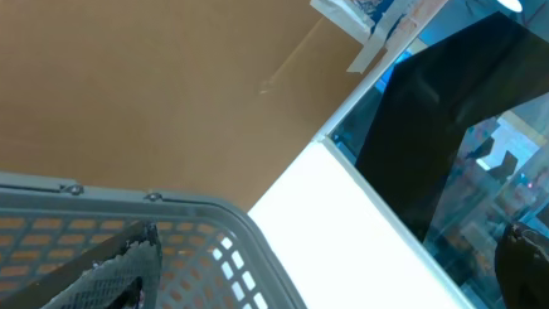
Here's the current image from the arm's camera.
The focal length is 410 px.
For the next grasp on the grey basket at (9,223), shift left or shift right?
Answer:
left
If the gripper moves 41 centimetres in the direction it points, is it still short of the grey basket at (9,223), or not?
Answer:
nope
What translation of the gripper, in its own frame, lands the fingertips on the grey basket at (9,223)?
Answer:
left: 30.5 centimetres, then down: 20.6 centimetres, then forward: 22.6 centimetres
